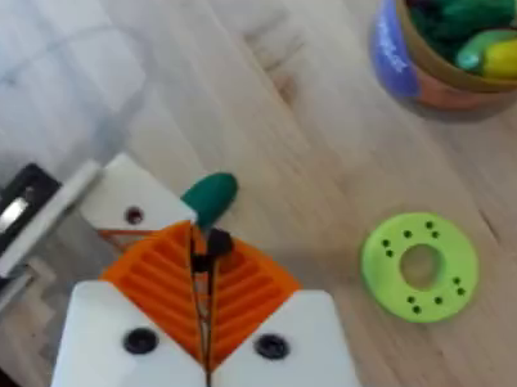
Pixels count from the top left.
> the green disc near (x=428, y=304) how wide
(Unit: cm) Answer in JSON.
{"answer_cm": 9.1}
